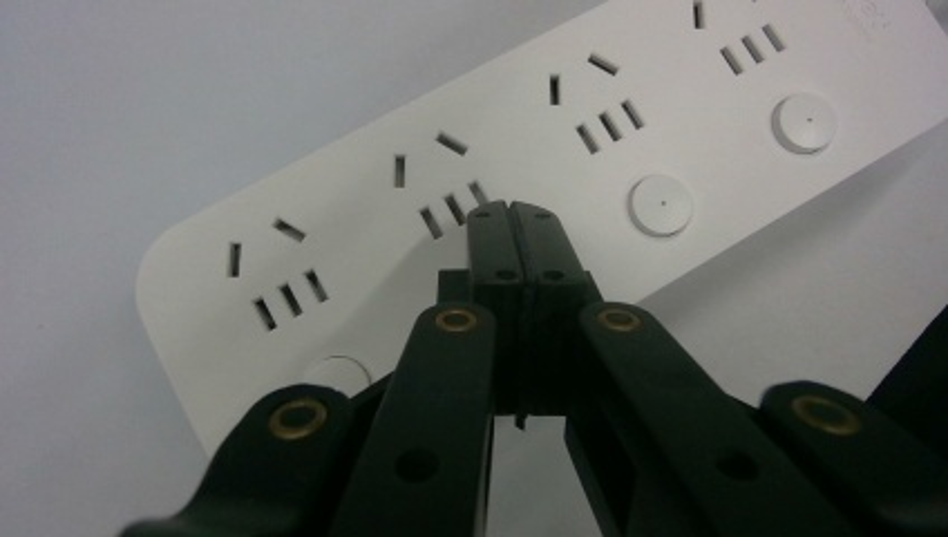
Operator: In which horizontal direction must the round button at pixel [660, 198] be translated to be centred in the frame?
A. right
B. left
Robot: B
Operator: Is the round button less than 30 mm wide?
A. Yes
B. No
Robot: A
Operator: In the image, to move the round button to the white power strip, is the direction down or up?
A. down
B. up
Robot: B
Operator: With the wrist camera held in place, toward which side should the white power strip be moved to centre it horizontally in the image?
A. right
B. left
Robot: B
